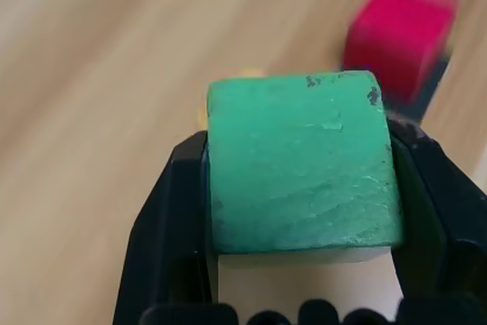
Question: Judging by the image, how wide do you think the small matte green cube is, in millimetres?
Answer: 42 mm

